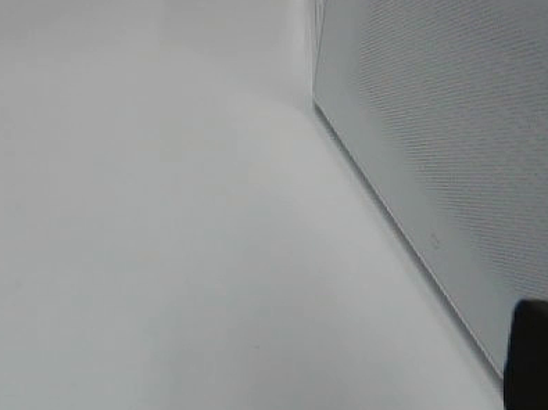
> What's the distance from my viewpoint to the point at (57,148)? Reply in plain English.
The depth of the point at (57,148) is 495 millimetres.
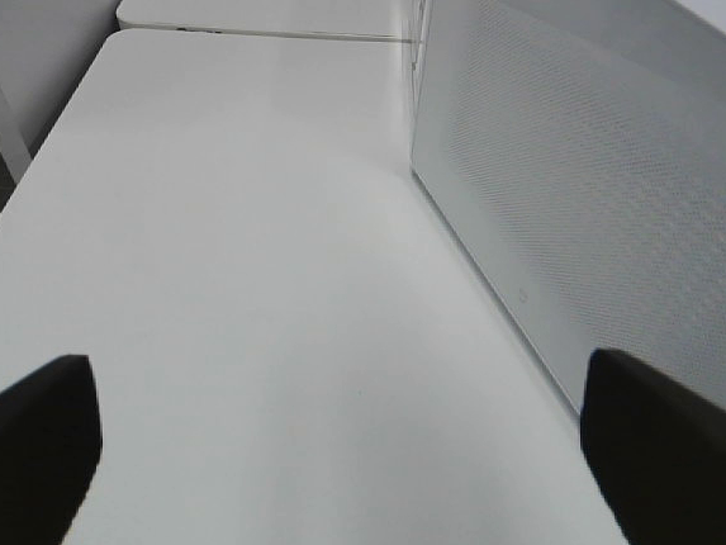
> What's the distance from my viewpoint to the plain white tabletop seen at (260,289)? Reply in plain English.
The depth of the plain white tabletop seen at (260,289) is 447 millimetres.
